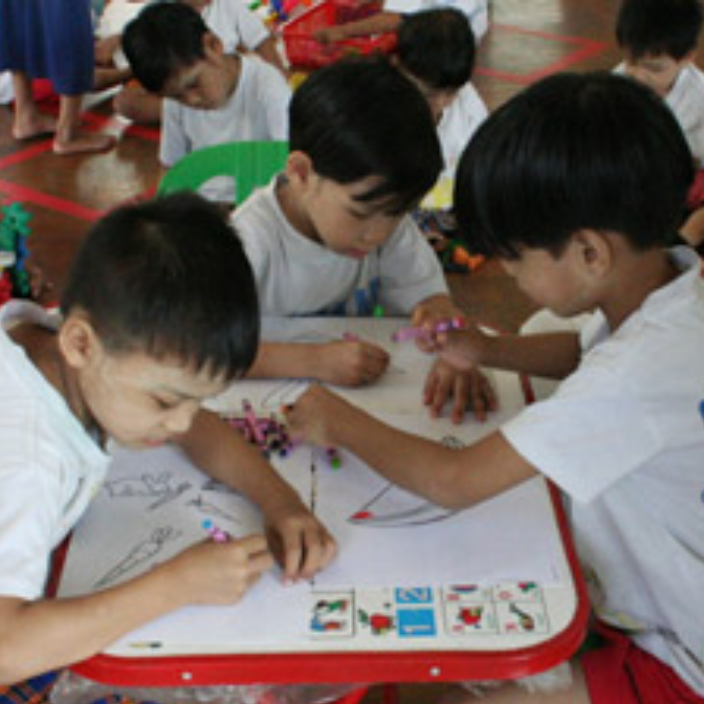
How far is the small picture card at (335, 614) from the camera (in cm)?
118.4
